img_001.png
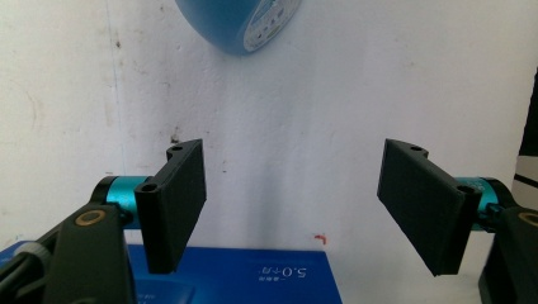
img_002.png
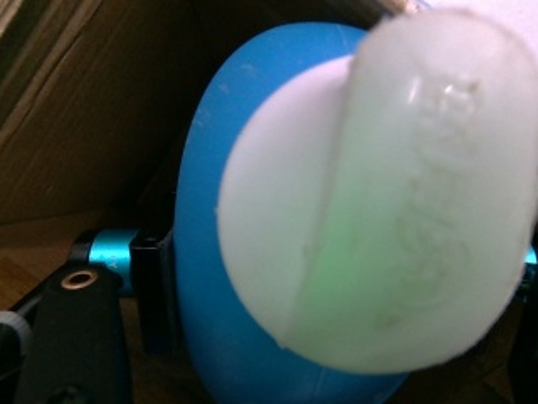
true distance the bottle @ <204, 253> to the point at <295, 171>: 2.6 cm
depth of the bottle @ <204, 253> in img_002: 7.4 cm
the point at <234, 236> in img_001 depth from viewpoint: 21.9 cm
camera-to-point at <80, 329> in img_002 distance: 6.1 cm
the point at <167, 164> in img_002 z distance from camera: 24.0 cm
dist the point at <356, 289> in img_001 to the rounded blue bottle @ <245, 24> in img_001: 21.9 cm
